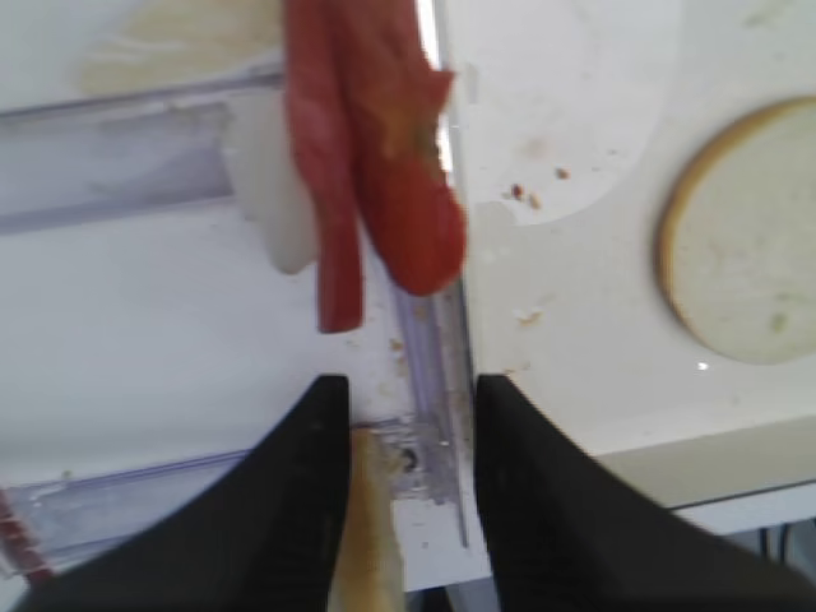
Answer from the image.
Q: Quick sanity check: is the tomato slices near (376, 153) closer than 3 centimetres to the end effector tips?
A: Nope.
